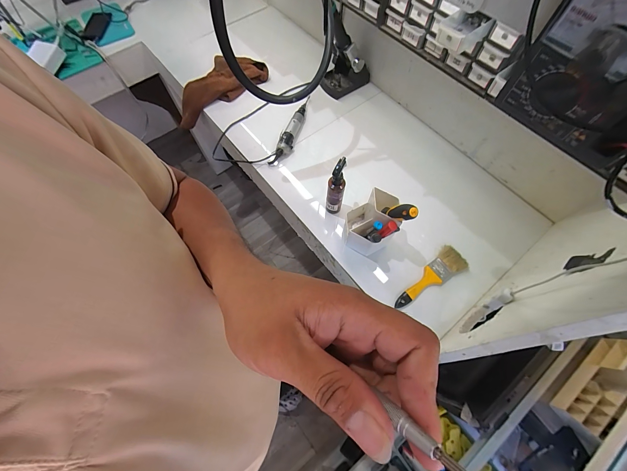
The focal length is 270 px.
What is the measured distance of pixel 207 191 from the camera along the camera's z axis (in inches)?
13.14

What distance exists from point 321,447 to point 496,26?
55.08 inches

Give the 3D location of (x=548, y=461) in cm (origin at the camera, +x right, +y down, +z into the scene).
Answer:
(52.7, 50.6, 60.4)

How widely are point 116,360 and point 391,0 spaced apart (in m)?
0.692

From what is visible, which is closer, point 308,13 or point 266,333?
point 266,333

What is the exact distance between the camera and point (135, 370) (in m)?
0.160

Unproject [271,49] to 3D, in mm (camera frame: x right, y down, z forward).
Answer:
(-158, -700, 1015)

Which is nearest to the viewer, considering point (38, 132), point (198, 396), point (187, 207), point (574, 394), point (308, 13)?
point (38, 132)

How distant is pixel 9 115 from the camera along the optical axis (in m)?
0.147

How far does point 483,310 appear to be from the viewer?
0.534m

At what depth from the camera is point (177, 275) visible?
0.205 m

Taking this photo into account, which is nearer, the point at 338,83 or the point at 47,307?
the point at 47,307

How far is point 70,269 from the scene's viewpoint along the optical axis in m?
0.146

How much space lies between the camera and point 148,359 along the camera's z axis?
16.9cm

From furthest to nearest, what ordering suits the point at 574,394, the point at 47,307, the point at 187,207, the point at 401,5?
the point at 574,394
the point at 401,5
the point at 187,207
the point at 47,307

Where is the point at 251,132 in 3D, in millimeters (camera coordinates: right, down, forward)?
(-290, -482, 1258)

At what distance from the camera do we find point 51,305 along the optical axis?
133 millimetres

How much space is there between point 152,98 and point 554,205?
1673mm

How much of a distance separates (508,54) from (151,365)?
61.5 cm

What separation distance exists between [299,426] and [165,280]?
1.239 m

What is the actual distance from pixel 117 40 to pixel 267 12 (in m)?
0.522

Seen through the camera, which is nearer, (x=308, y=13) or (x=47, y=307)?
(x=47, y=307)

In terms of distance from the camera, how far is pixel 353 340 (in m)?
0.143
